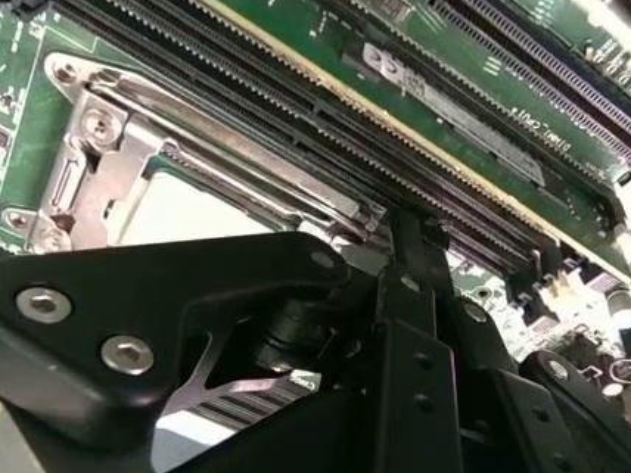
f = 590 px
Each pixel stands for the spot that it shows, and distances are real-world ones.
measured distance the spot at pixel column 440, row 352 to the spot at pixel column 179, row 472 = 4.7 cm
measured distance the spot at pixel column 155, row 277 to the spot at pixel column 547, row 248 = 10.6 cm
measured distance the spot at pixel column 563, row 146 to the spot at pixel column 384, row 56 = 5.3 cm
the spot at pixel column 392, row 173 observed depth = 15.0 cm
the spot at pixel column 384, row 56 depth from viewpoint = 11.7 cm
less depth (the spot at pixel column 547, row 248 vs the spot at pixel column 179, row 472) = the spot at pixel column 179, row 472
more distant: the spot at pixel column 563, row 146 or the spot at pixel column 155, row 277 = the spot at pixel column 563, row 146
